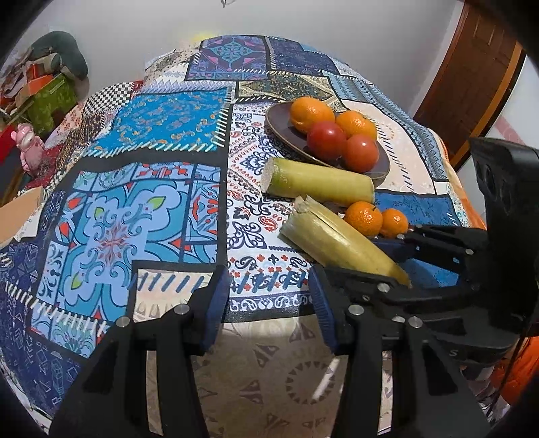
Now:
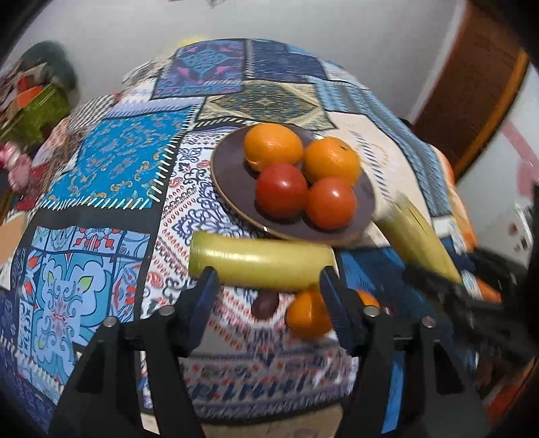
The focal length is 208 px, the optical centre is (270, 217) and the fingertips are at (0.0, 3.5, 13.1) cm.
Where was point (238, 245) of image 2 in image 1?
[309, 166]
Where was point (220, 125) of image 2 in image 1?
[259, 101]
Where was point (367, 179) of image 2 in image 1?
[380, 146]
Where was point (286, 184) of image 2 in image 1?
[332, 133]
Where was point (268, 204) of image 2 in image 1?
[319, 147]
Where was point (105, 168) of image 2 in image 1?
[161, 123]
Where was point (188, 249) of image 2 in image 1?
[258, 176]
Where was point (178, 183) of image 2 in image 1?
[238, 134]
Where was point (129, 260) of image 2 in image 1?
[207, 182]
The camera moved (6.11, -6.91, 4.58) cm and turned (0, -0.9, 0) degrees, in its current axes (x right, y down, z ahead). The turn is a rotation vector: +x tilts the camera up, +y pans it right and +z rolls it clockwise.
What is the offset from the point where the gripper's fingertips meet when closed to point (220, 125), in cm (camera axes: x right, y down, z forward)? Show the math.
In image 1: (259, 101)
Lens distortion: too large to triangulate
Estimated depth ~ 27.9 cm
Right of the camera ~ -7.4 cm
Down from the camera ~ -13.6 cm
Offset = (right, down, depth) - fingertips = (-7.4, -13.6, 27.9) - (0.0, 3.5, 13.1) = (-7.4, -17.1, 14.8) cm
Between the fingers? no
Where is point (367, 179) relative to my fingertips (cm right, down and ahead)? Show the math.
In image 1: (380, 146)
Lens distortion: too large to triangulate
Estimated depth ~ 24.8 cm
Right of the camera ~ 12.7 cm
Down from the camera ~ -5.1 cm
Offset = (right, down, depth) - fingertips = (12.7, -5.1, 24.8) - (0.0, 3.5, 13.1) = (12.7, -8.6, 11.7) cm
Between the fingers? no
